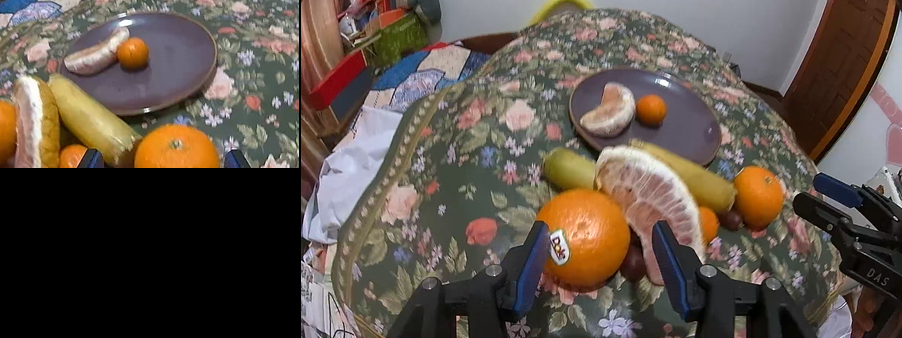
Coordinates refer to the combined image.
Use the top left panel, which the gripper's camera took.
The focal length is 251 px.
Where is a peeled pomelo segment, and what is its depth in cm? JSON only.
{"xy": [97, 55], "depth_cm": 29.4}
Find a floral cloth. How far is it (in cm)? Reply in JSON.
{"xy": [291, 89], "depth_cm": 25.8}
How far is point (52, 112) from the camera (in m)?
0.19
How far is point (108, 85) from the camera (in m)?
0.29
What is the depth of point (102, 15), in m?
0.43
